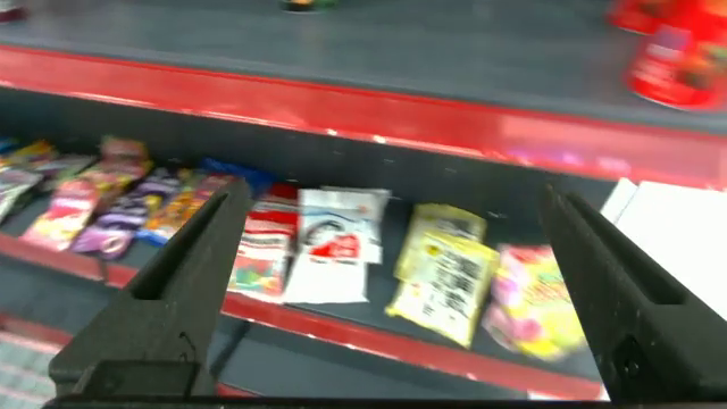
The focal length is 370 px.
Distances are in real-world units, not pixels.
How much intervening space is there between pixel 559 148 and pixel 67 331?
4.301 ft

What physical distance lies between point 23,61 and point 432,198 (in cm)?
65.1

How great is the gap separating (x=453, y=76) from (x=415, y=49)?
6.7 centimetres

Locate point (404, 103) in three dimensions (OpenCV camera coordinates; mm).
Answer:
(33, -80, 287)

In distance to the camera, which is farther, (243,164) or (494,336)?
(243,164)

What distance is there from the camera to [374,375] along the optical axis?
3.104 feet

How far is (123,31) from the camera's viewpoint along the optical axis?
0.405m

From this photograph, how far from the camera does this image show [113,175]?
2.757ft

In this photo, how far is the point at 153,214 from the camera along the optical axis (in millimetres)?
759

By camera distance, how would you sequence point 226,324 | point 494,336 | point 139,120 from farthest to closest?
point 226,324 → point 139,120 → point 494,336

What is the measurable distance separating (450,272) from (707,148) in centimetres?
43.4

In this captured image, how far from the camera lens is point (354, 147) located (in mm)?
738

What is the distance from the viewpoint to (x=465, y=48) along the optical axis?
1.159 feet

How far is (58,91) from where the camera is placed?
1.195 feet

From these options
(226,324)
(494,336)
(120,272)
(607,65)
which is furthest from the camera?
(226,324)

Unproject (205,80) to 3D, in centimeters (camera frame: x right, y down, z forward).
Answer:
(-13.9, -11.2, 32.4)

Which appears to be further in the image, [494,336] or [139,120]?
[139,120]

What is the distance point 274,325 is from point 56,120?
784 millimetres

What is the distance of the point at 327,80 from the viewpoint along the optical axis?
11.96 inches

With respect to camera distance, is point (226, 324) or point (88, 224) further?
point (226, 324)

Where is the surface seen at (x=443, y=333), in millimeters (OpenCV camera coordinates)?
(127, 199, 587)

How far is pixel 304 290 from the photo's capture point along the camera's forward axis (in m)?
0.638

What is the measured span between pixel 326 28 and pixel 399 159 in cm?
36.6
